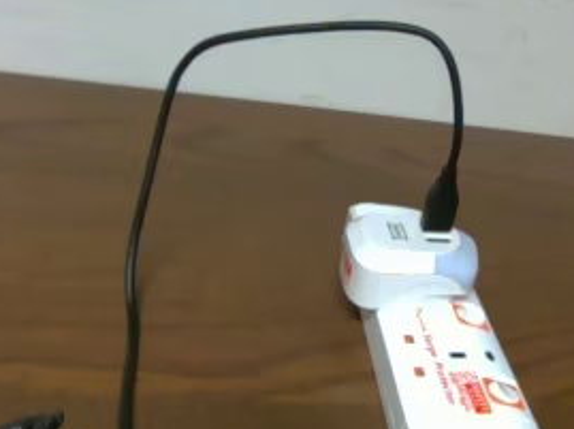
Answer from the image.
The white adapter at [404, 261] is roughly 68 mm across.
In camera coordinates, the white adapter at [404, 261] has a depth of 337 mm.
